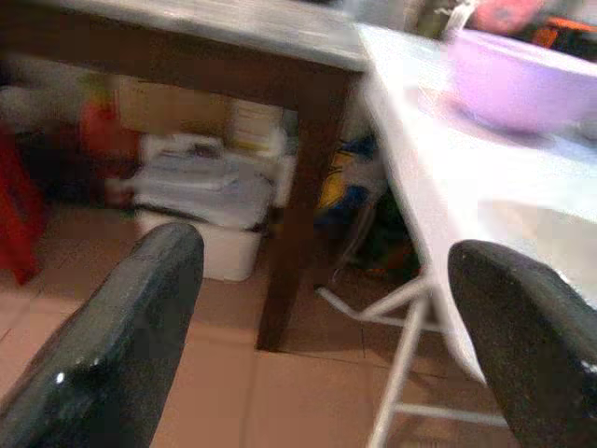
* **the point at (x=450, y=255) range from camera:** 10.2cm
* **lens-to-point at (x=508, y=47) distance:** 39.1cm
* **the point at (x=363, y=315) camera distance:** 88.0cm
